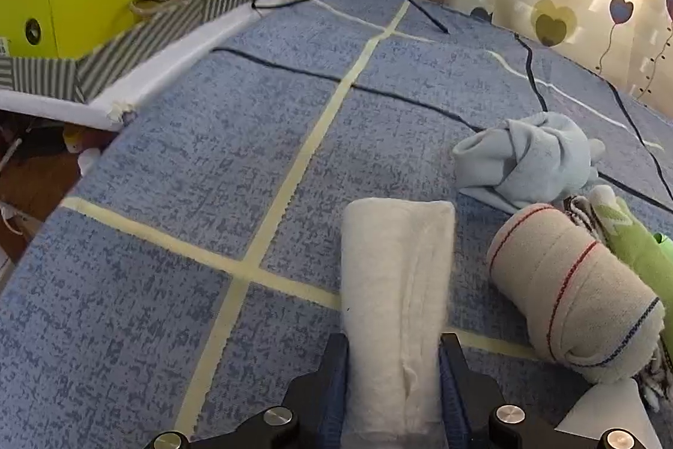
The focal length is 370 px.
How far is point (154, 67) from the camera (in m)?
0.214
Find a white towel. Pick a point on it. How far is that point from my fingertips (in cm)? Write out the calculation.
Where the fingertips would meet: at (387, 347), depth: about 13.1 cm
White towel: at (396, 245), depth: about 13.3 cm
Ahead = object depth - fingertip depth = 13.3 - 13.1 = 0.2 cm
Right of the fingertips: about 0.3 cm
Down from the fingertips: about -3.7 cm
Total distance = sqrt(ahead^2 + right^2 + down^2) = sqrt(0.2^2 + 0.3^2 + (-3.7)^2) = 3.7 cm
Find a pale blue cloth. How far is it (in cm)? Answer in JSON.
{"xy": [539, 158], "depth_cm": 17.1}
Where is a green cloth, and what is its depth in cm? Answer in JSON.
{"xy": [630, 240], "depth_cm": 14.6}
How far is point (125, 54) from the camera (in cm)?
19.1
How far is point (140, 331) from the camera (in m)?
0.110
